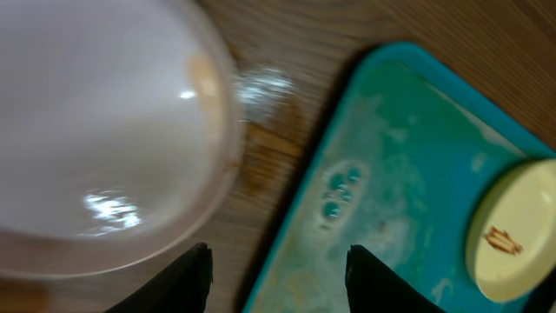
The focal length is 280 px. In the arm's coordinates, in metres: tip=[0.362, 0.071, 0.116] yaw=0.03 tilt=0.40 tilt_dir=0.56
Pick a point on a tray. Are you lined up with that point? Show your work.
Tray: at (381, 191)
Going straight down, the gripper lands at: (219, 163)
Error right in the picture ≈ 0.146 m
Error up in the picture ≈ -0.038 m
Picture right, in the arm's axes = (cos(yaw), sin(yaw)) = (cos(0.03), sin(0.03)) = (1.000, 0.030)
Picture up, in the arm's axes = (-sin(yaw), cos(yaw)) = (-0.030, 1.000)
Move = error right × picture right + error up × picture up = 0.146 × (1.000, 0.030) + (-0.038) × (-0.030, 1.000) = (0.147, -0.034) m
Goal = tip + move = (0.362, 0.071) + (0.147, -0.034) = (0.509, 0.037) m
Distance to move = √(0.147² + (-0.034)²) = 0.151 m
Lined up (within 0.02 m)? 0.151 ≥ 0.02, so no
